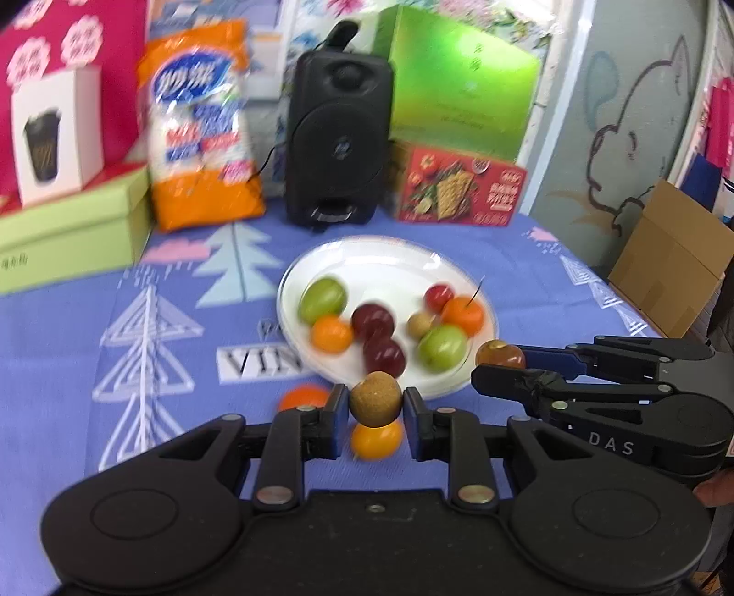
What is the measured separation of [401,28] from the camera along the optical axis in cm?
32.6

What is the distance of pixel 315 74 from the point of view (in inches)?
11.80

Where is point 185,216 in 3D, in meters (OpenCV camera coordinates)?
(-0.227, -0.116, 0.349)

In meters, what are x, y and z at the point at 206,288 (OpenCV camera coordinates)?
(-0.165, -0.025, 0.305)

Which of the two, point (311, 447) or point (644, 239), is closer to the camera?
point (311, 447)

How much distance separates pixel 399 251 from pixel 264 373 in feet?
0.66

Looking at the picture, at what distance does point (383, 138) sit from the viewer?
369 mm

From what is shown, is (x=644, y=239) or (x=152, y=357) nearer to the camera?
(x=152, y=357)

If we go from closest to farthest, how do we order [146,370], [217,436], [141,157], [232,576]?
[232,576] → [217,436] → [146,370] → [141,157]

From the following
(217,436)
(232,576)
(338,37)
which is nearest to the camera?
(232,576)

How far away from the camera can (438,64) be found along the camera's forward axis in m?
0.38

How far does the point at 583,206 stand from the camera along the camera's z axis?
0.79 m

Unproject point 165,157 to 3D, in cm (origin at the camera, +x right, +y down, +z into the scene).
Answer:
(-23.8, -17.8, 30.3)

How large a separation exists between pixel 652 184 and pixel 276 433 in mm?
1395

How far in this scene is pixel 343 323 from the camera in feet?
0.89

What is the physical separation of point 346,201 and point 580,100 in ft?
1.99

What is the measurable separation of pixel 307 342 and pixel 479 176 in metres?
0.36

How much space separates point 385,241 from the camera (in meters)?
0.37

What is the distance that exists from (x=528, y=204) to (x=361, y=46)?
19.22 inches

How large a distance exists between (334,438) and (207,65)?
0.41 meters

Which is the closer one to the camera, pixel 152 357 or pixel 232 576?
pixel 232 576

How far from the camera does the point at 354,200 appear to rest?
0.41m

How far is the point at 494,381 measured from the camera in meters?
0.18
